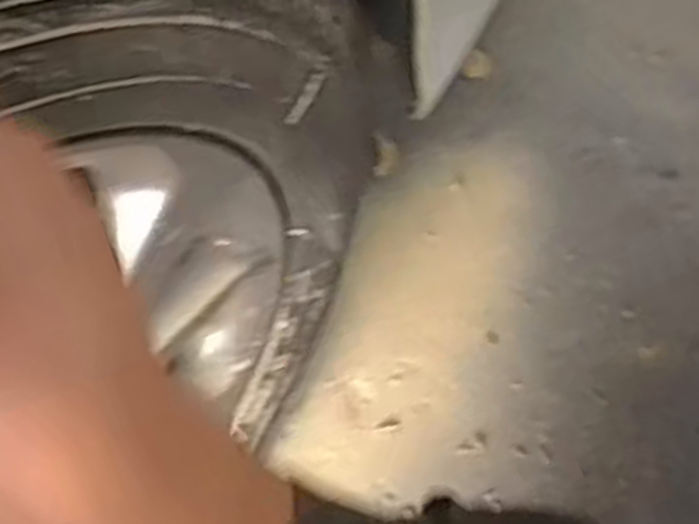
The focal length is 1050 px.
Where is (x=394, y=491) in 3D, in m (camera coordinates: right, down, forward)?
(0.037, 0.178, 0.835)

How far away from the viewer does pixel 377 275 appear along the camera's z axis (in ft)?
2.930

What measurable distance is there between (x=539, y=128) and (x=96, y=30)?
59.5 cm

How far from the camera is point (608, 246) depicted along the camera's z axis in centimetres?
88.8

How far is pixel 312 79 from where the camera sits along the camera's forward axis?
53.9 cm

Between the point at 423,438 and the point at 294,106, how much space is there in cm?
38.5

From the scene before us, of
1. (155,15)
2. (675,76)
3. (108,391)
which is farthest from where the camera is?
(675,76)

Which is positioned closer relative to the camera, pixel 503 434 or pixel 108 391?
pixel 108 391

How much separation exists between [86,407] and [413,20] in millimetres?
492

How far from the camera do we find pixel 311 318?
73.1 cm

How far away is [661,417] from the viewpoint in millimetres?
833

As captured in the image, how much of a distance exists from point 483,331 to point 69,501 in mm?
697

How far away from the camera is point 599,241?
0.892 m

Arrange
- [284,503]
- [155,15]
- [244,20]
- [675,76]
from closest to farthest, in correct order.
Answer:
[284,503]
[155,15]
[244,20]
[675,76]

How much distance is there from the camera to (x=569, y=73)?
0.942 meters

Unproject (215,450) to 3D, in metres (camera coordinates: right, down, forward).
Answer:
(-0.025, 0.036, 0.212)

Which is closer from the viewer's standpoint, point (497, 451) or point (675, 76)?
point (497, 451)

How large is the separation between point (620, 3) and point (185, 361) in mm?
524

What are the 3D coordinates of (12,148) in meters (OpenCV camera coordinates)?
(-0.064, -0.023, 0.218)

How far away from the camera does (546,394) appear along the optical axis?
85.4 centimetres

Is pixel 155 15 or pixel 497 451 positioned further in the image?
pixel 497 451

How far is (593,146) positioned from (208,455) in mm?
768

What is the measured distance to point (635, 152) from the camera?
916 mm
